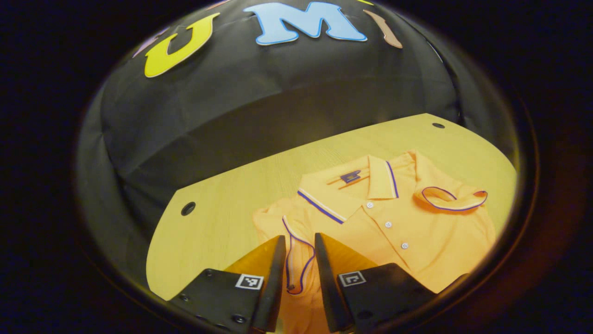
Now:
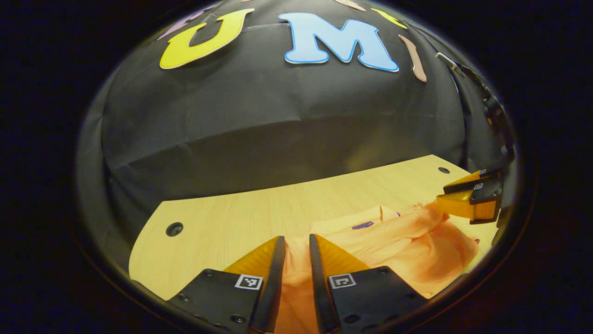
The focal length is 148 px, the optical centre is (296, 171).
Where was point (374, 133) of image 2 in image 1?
[358, 94]
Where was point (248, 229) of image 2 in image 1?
[250, 193]
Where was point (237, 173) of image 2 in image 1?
[237, 149]
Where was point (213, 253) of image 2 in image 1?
[221, 220]
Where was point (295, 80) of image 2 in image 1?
[271, 60]
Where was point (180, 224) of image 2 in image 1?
[193, 203]
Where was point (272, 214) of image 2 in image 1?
[271, 178]
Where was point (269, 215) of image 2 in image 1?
[269, 179]
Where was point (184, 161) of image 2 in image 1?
[188, 149]
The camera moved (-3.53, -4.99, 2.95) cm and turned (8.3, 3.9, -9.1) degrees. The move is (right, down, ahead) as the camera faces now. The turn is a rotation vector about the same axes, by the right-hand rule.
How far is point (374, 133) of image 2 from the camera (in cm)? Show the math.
Same point in image 1: (358, 94)
Lens distortion: too large to triangulate
Depth by eye: about 38.7 cm
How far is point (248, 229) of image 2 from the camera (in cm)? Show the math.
Same point in image 1: (250, 193)
Lens distortion: too large to triangulate
Depth by eye: about 26.5 cm
